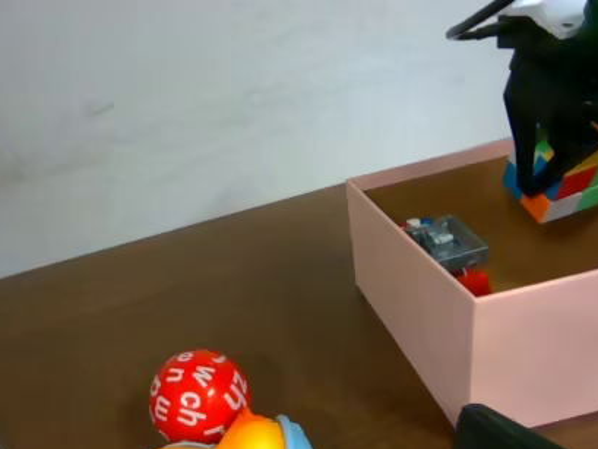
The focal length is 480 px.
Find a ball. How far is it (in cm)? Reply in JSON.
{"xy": [199, 395], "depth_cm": 28.7}
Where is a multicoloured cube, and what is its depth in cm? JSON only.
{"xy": [584, 190], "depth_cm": 31.9}
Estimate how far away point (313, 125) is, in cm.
61.4
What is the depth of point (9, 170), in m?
0.573
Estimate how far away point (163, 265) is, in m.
0.558
